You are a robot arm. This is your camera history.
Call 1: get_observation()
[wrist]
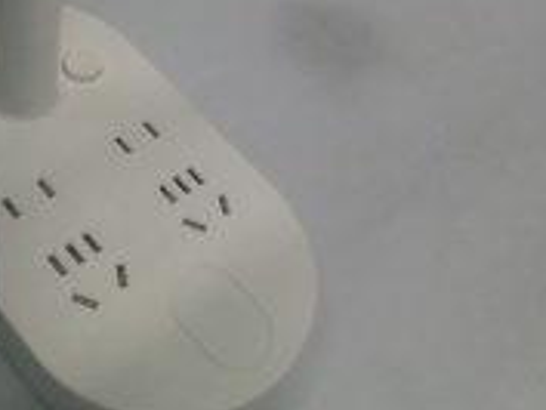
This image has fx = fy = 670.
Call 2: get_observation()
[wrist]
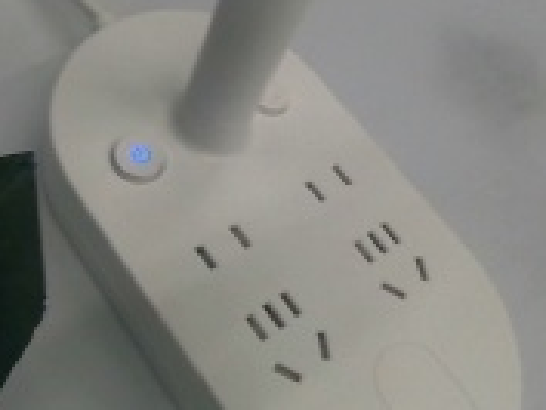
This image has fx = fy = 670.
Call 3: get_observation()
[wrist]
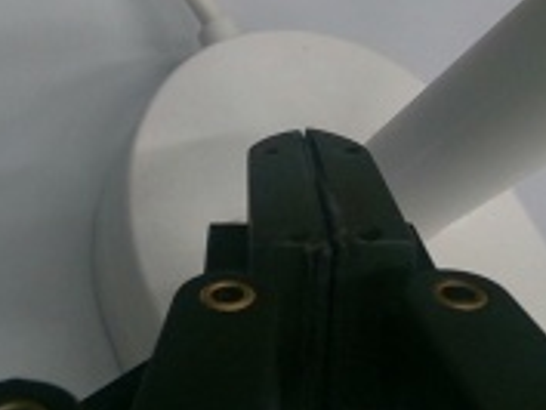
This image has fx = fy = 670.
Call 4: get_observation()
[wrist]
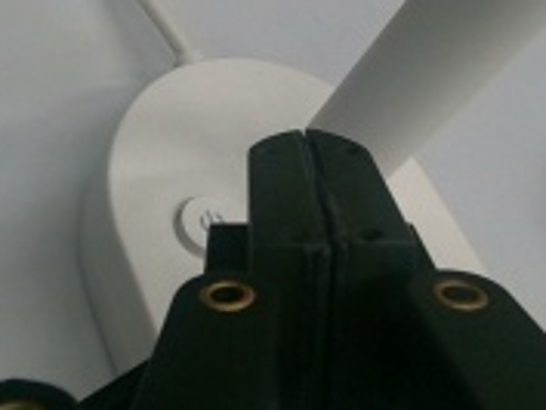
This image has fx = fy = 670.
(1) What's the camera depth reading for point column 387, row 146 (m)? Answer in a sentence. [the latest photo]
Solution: From where the picture was taken, point column 387, row 146 is about 0.134 meters away.
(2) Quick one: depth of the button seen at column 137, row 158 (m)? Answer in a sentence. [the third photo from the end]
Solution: Seen from the camera, the button seen at column 137, row 158 lies at a depth of 0.194 meters.
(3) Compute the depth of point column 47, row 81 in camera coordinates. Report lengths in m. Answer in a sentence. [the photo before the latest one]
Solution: Measured from the camera, point column 47, row 81 is 0.159 meters away.
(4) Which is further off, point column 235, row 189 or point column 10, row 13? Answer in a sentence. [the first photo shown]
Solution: Between point column 235, row 189 and point column 10, row 13, the more distant from the lens is point column 235, row 189.
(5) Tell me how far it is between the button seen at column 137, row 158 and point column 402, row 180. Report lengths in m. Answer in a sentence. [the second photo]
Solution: The actual distance between the button seen at column 137, row 158 and point column 402, row 180 is close to 0.088 meters.
